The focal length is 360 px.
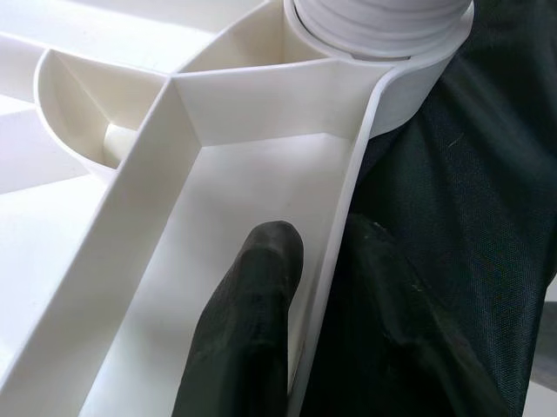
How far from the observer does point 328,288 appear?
0.074m

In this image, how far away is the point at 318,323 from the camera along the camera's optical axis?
0.238 ft

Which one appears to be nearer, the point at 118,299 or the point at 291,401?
the point at 291,401

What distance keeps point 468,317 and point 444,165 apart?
58 mm

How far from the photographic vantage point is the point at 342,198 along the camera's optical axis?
88mm

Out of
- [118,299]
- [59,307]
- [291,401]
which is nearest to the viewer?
[291,401]

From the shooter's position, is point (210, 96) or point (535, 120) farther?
point (535, 120)

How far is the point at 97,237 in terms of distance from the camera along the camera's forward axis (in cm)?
9.6

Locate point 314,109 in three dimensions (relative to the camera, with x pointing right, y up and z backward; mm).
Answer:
(12, 38, -129)

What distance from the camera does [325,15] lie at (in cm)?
10.1

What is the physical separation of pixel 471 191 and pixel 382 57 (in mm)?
62

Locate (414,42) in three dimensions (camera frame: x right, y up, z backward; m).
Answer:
(0.039, 0.050, -0.101)

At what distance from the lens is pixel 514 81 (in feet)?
0.519

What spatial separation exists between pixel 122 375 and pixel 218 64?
0.112 meters

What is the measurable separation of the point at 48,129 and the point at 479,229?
0.160m

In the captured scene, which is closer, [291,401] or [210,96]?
[291,401]

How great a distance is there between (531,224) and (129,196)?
5.51 inches

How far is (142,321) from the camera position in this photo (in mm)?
115

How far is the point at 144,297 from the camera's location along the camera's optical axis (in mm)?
118

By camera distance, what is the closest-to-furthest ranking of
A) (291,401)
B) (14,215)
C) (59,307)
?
(291,401), (59,307), (14,215)

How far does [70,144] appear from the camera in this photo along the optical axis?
12.6 cm

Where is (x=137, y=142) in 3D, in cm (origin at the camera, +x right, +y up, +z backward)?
(-4.5, 2.1, -10.7)

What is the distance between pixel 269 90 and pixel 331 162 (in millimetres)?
36
